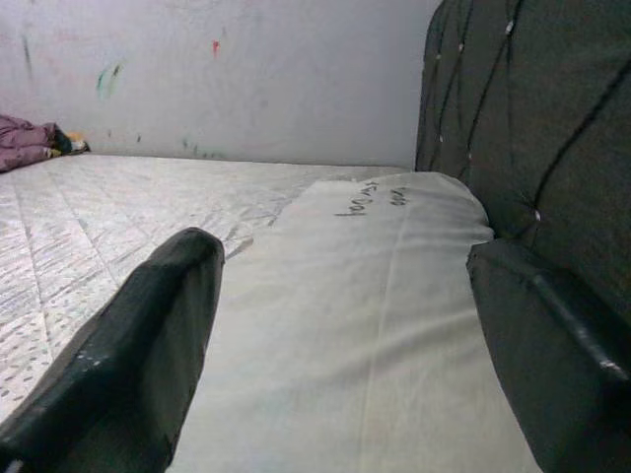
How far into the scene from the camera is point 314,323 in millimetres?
250

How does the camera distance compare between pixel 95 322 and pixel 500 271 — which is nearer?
pixel 95 322

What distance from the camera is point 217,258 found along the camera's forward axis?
0.098 meters

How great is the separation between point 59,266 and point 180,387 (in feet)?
2.312

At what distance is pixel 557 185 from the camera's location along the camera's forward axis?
0.355 metres

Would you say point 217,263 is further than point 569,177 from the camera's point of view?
No

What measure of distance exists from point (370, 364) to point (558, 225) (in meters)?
0.242

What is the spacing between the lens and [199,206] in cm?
96.9

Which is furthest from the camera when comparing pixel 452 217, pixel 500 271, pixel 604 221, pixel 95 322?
pixel 452 217

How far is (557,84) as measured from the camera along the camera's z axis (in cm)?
37.4

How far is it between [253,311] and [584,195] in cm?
26.7

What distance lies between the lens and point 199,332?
85 millimetres

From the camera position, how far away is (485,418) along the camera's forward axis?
0.582 ft

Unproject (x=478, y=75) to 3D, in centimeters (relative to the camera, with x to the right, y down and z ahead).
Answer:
(26.0, -24.9, 63.7)

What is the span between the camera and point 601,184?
0.950 ft

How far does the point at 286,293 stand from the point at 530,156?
30.3cm

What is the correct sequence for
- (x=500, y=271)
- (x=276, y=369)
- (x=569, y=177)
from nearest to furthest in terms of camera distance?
(x=500, y=271), (x=276, y=369), (x=569, y=177)

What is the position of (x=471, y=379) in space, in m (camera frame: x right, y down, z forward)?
(0.077, 0.073, 0.196)

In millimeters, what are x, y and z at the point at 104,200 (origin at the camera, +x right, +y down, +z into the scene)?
(-527, -78, 1003)

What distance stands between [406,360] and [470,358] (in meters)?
0.033

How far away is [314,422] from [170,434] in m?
0.132

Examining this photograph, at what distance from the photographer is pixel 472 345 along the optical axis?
21.7 cm

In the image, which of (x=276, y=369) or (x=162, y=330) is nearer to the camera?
(x=162, y=330)
